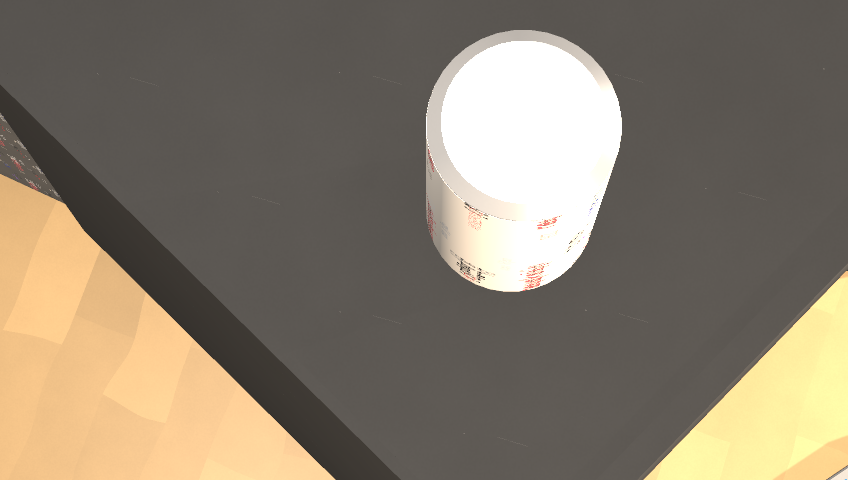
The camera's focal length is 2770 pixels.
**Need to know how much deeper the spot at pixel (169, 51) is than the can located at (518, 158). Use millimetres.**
143

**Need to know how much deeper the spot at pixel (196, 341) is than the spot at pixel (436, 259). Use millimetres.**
384

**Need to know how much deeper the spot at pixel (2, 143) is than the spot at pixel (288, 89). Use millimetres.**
285

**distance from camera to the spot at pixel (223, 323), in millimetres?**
960

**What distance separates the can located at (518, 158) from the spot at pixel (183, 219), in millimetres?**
168

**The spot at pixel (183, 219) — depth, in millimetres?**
878

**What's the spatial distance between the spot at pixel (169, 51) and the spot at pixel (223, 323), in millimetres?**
116

